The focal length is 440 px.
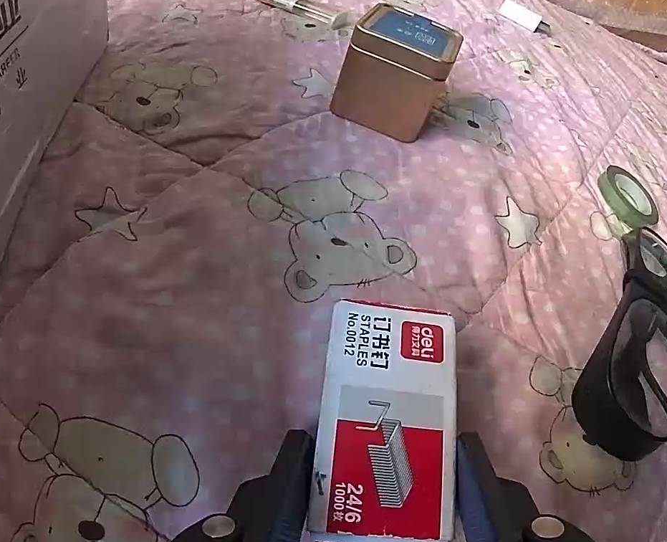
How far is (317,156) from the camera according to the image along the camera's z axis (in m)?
0.188

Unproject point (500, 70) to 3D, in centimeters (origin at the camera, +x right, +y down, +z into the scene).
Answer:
(12.1, -15.7, 29.4)

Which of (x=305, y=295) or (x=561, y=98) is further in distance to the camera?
(x=561, y=98)

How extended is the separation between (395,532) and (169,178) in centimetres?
14.8

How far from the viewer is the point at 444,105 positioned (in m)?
0.240

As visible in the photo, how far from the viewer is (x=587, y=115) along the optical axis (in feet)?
0.983

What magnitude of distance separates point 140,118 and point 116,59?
2.56 inches

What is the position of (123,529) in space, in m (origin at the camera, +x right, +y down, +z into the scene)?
(-0.060, 0.067, 0.095)

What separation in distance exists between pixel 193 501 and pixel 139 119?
0.162 m

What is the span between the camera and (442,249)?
0.173 meters

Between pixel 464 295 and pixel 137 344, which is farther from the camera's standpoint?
pixel 464 295

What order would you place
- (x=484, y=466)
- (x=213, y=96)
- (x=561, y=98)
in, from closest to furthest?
1. (x=484, y=466)
2. (x=213, y=96)
3. (x=561, y=98)

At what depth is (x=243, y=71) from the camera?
0.709 feet

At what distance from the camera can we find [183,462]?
0.360 ft

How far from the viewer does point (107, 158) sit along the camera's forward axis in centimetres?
16.5

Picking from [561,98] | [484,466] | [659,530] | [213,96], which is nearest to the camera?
[484,466]

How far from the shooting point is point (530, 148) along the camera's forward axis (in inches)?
9.36

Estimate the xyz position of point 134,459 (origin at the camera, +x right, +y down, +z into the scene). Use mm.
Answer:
(-58, 50, 107)

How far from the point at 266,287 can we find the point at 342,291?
26 millimetres

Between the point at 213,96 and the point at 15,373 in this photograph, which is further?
the point at 213,96

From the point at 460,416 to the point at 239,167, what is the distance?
128 millimetres

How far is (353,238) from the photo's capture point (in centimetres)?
16.7

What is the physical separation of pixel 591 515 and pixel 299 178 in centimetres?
17.4
